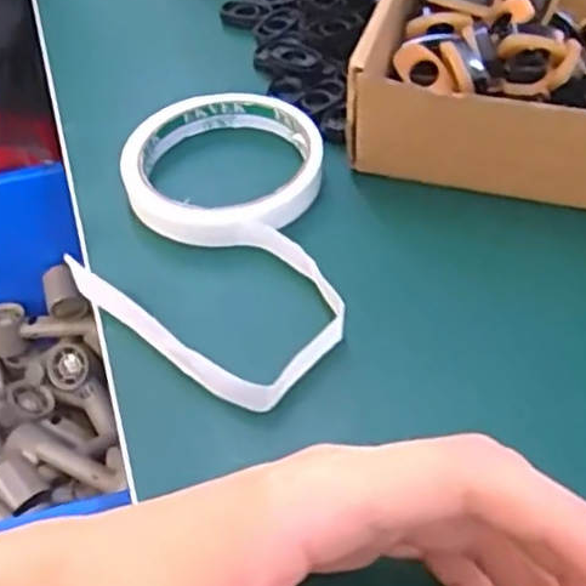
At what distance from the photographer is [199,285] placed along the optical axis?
35.1cm

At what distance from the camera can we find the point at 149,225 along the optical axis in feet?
1.144

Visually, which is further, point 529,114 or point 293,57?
point 293,57

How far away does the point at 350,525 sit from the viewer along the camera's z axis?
0.616 ft

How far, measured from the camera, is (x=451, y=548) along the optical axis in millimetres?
225

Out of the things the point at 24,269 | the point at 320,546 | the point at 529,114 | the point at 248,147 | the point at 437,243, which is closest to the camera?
the point at 320,546

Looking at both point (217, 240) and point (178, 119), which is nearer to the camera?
point (217, 240)

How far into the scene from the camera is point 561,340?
32.3cm

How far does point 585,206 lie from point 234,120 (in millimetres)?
170

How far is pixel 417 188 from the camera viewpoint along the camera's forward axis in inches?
14.44

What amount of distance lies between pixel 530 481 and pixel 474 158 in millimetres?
192

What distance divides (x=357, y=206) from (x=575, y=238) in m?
0.094

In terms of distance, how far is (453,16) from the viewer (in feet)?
1.282

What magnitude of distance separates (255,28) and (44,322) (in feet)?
2.348

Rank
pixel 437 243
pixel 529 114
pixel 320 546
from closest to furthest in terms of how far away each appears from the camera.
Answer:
pixel 320 546 → pixel 529 114 → pixel 437 243

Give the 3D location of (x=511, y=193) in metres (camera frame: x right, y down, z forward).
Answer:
(0.095, -0.044, 0.355)

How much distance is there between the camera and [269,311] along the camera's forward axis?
0.334 m

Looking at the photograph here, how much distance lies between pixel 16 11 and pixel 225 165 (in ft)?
1.696

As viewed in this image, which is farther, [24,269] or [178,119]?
[24,269]

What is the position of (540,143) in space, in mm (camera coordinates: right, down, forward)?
(100, -61, 329)

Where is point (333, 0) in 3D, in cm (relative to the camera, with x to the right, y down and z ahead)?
(2.3, -16.9, 45.3)

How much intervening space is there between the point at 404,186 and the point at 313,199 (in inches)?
1.68

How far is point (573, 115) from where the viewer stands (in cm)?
31.6
